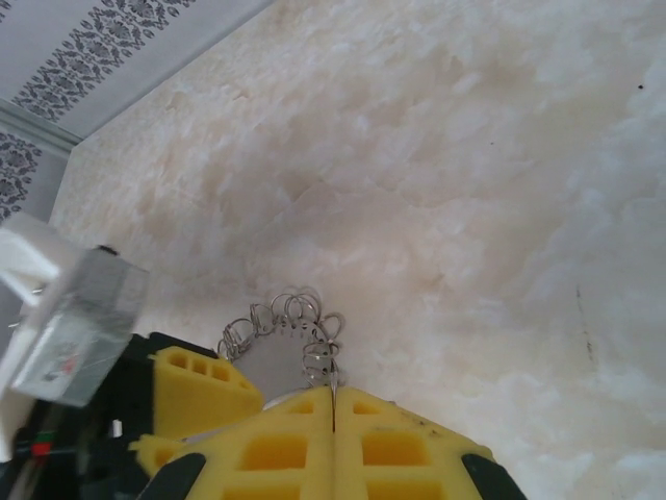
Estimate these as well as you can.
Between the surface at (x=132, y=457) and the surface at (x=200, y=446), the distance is 11 centimeters.
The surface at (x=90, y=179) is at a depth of 65 centimeters.
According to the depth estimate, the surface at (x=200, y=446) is 7 centimeters from the camera.
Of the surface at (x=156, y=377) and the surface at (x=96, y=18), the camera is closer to the surface at (x=156, y=377).
